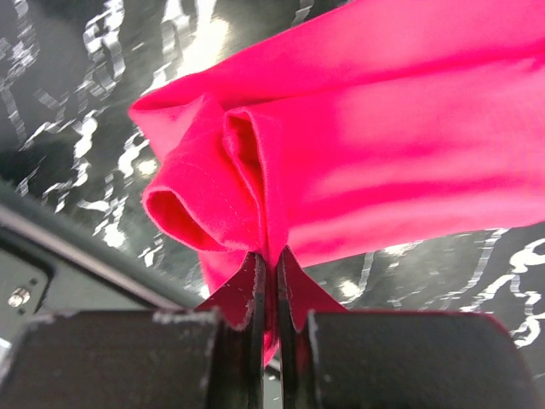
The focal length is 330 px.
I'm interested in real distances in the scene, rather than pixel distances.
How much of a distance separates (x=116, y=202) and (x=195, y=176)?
16.6 centimetres

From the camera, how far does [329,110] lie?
206 millimetres

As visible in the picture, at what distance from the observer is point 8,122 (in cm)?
23.6

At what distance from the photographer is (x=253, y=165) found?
0.134 metres

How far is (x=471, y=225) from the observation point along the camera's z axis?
0.226 m

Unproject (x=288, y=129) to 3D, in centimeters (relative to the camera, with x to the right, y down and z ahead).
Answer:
(0.8, -4.9, 21.0)

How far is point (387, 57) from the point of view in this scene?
19.2cm

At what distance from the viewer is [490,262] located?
25.1 centimetres

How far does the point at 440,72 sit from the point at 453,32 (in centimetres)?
2.1

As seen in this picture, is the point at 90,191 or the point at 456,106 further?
the point at 90,191

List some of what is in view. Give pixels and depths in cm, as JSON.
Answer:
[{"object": "tee", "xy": [384, 129], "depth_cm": 20.8}]

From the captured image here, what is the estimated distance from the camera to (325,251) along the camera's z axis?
9.58 inches

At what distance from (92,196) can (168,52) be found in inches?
4.88

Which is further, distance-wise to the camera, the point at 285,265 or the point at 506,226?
the point at 506,226

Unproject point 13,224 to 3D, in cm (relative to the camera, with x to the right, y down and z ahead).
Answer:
(-21.9, 1.4, 27.4)

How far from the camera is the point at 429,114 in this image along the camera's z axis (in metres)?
0.203

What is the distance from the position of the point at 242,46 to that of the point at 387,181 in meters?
0.126

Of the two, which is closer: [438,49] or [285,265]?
[285,265]
